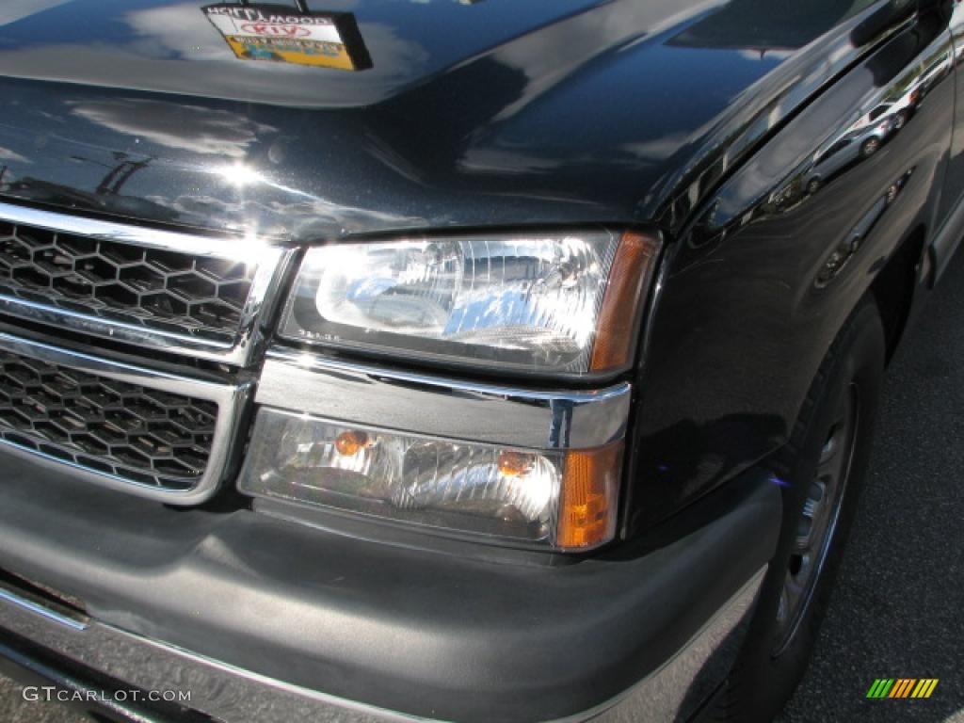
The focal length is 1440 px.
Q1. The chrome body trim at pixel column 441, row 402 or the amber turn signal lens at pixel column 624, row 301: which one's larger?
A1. chrome body trim

